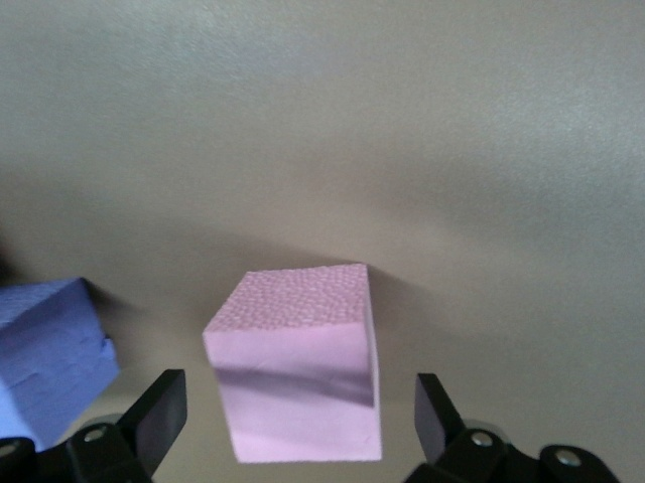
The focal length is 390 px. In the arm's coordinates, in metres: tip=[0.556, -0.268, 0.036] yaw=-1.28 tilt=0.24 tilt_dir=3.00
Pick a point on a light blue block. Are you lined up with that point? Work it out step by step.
Light blue block: at (50, 352)
Spot straight below the gripper: (301, 393)
Offset right in the image ≈ -0.123 m
Offset up in the image ≈ 0.008 m
Image right, in the arm's axes = (cos(yaw), sin(yaw)) = (cos(-1.28), sin(-1.28)) = (0.287, -0.958)
Image up, in the arm's axes = (-sin(yaw), cos(yaw)) = (0.958, 0.287)
Move = offset right * image right + offset up * image up = -0.123 * (0.287, -0.958) + 0.008 * (0.958, 0.287) = (-0.028, 0.120) m
Target = tip + move = (0.556, -0.268) + (-0.028, 0.120) = (0.528, -0.148) m
Length of the move = sqrt((-0.028)^2 + 0.120^2) = 0.123 m
Lined up (within 0.02 m)? 0.123 >= 0.02, so no
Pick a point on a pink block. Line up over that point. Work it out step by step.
Pink block: at (297, 363)
Spot straight below the gripper: (301, 393)
Offset right in the image ≈ 0.002 m
Offset up in the image ≈ 0.025 m
Image right, in the arm's axes = (cos(yaw), sin(yaw)) = (cos(-1.28), sin(-1.28)) = (0.287, -0.958)
Image up, in the arm's axes = (-sin(yaw), cos(yaw)) = (0.958, 0.287)
Move = offset right * image right + offset up * image up = 0.002 * (0.287, -0.958) + 0.025 * (0.958, 0.287) = (0.025, 0.005) m
Target = tip + move = (0.556, -0.268) + (0.025, 0.005) = (0.581, -0.263) m
Length of the move = sqrt(0.025^2 + 0.005^2) = 0.025 m
Lined up already (within 0.02 m)? 0.025 >= 0.02, so no
